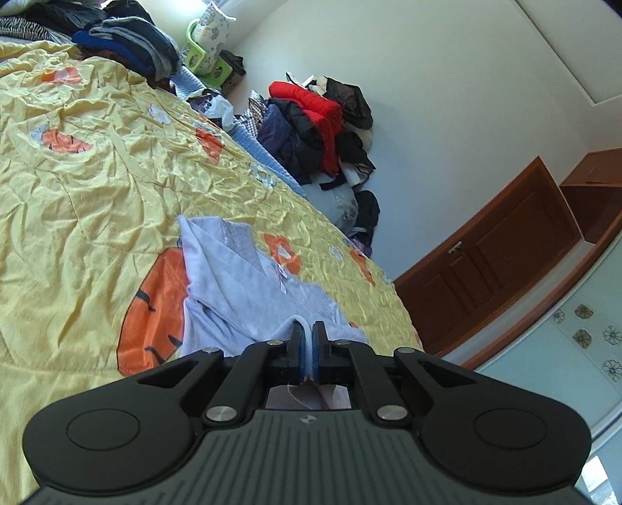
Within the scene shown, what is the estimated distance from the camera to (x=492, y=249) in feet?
6.949

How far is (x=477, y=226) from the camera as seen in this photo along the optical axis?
2097mm

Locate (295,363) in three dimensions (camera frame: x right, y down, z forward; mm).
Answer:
(-4, 35, 94)

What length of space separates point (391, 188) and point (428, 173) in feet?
1.097

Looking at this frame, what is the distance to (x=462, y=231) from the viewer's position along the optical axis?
2146 mm

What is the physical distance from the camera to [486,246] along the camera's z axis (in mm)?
2125

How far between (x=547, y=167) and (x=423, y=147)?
1.198 m

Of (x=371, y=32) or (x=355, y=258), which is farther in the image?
(x=371, y=32)

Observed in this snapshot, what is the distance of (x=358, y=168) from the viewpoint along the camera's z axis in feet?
6.354

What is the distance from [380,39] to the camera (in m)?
1.928

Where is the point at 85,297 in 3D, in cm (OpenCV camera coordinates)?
(-18.7, 3.3, 19.1)

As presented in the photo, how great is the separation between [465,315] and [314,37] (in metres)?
2.856

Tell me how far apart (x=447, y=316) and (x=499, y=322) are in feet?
1.720

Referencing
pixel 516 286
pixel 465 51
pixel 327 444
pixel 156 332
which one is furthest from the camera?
pixel 516 286

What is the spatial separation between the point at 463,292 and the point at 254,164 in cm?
222.4

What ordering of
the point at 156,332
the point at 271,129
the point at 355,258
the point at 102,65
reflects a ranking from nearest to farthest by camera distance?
the point at 156,332, the point at 102,65, the point at 355,258, the point at 271,129

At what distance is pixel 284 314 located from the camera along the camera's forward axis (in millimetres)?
407

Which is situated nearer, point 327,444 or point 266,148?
point 327,444

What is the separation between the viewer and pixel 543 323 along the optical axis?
1.107m

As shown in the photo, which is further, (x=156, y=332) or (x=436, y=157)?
(x=436, y=157)

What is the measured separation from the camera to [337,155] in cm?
182.0

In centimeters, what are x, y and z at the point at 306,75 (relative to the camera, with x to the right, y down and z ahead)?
(-1.0, -158.0, 216.3)

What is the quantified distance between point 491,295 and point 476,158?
1.204 m
